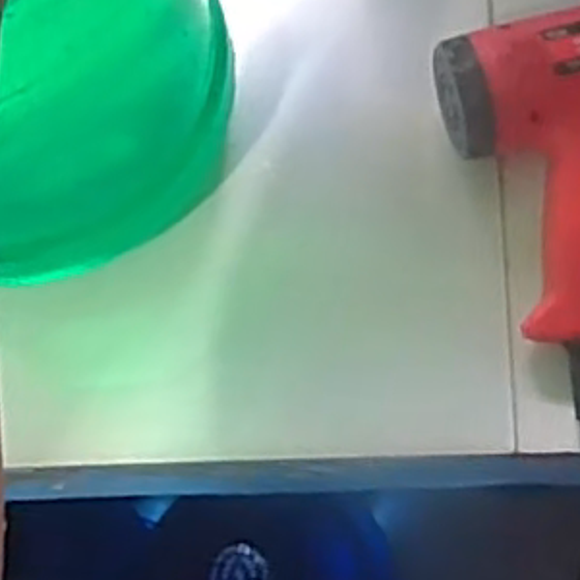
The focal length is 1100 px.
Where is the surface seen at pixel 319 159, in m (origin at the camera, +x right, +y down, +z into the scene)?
(0.019, -0.079, 0.671)

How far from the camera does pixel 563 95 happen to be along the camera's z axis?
0.595m

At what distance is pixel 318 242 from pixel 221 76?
110 mm

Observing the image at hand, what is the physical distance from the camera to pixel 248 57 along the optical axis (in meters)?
0.701

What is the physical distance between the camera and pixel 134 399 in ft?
2.131

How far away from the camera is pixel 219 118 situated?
0.650 metres

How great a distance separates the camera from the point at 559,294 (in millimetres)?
588

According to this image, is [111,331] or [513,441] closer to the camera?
[513,441]

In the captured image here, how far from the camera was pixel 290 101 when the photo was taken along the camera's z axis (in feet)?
2.260

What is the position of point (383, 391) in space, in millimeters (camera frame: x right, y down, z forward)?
(54, 58, 625)

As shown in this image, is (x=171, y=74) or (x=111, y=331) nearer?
(x=171, y=74)

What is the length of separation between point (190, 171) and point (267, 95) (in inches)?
3.01

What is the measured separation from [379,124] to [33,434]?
0.898 feet

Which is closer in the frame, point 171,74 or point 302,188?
point 171,74

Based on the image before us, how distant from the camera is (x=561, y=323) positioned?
0.584 meters

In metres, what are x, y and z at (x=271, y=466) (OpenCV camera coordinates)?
(-0.010, 0.102, 0.636)

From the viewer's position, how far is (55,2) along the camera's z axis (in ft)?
1.573

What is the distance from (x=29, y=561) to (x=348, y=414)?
1.775 ft

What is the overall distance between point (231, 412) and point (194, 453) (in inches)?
1.19

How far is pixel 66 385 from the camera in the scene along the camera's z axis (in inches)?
26.34

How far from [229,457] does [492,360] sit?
157 millimetres
